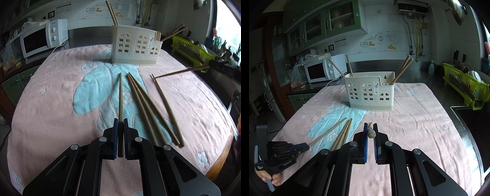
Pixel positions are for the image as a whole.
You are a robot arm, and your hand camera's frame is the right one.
proximity winner the cream utensil holder seen at (371,91) vs the white microwave seen at (324,69):
The cream utensil holder
greater camera distance (the spot at (354,182), the spot at (293,93)):
The spot at (293,93)
the spot at (333,139) depth estimate:
273 millimeters
the spot at (389,95) distance to camera:
336 millimeters
the spot at (380,27)-the spot at (354,98) closer to camera:
The spot at (354,98)
camera depth of the spot at (386,179):
154 millimeters
the white microwave seen at (324,69)–the cream utensil holder seen at (371,91) distance:
725 millimeters
